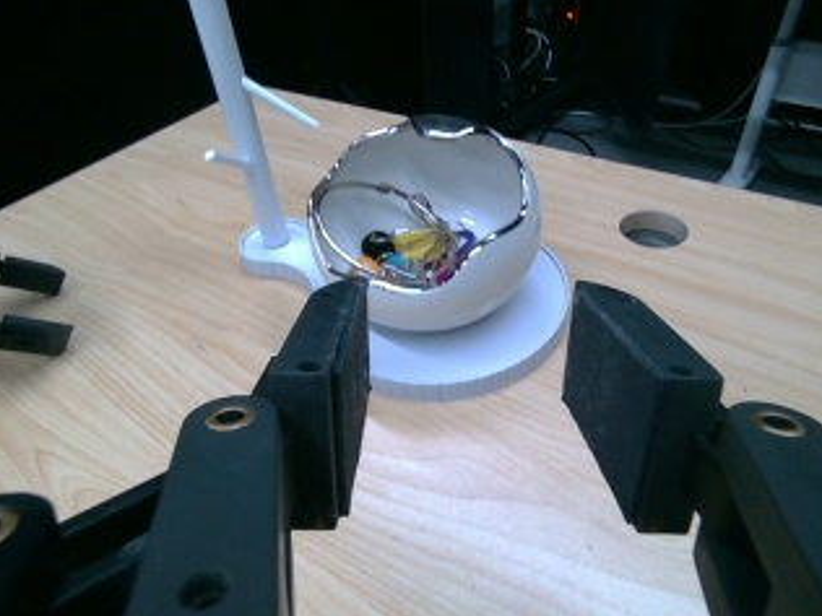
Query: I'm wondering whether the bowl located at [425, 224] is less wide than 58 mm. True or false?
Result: False.
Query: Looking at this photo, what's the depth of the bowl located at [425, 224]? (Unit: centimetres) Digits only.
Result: 37.7
